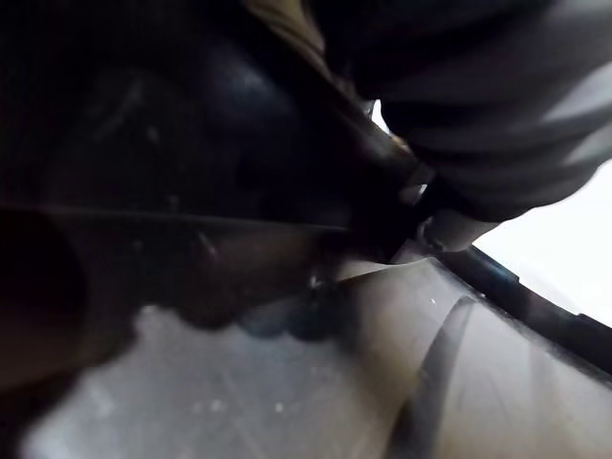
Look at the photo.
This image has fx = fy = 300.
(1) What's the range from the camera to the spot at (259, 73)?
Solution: ~3.0in
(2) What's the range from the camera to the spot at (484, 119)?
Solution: ~2.5in
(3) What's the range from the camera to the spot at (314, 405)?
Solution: ~2.3in
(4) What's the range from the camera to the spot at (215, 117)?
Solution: ~2.9in
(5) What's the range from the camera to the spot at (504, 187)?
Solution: ~3.1in
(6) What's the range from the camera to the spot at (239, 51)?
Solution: ~2.8in
